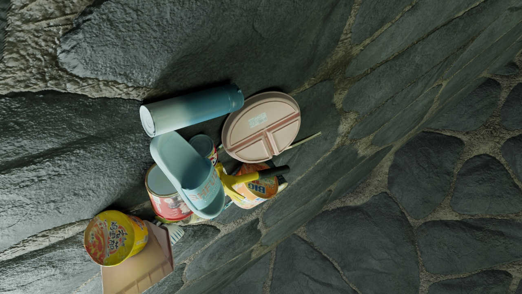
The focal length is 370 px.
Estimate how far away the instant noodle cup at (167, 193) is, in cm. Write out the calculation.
Opposite edges: (147, 170), (182, 219)
True size ≈ 15.1 cm
Apparent size = √((182 − 147)² + (219 − 170)²) = 60 px
Distance = focal length × true size ÷ apparent size = 370 × 15.1 ÷ 60 = 93.1 cm
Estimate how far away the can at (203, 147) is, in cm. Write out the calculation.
Opposite edges: (193, 136), (217, 162)
True size ≈ 8.9 cm
Apparent size = √((217 − 193)² + (162 − 136)²) = 35 px
Distance = focal length × true size ÷ apparent size = 370 × 8.9 ÷ 35 = 94.1 cm
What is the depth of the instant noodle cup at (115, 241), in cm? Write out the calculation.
Opposite edges: (83, 238), (148, 238)
True size ≈ 17.0 cm
Apparent size = 148 − 83 = 65 px
Distance = focal length × true size ÷ apparent size = 370 × 17.0 ÷ 65 = 96.8 cm
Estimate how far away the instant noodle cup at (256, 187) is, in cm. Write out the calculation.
Opposite edges: (248, 163), (248, 209)
True size ≈ 15.4 cm
Apparent size = 209 − 163 = 46 px
Distance = focal length × true size ÷ apparent size = 370 × 15.4 ÷ 46 = 123.9 cm
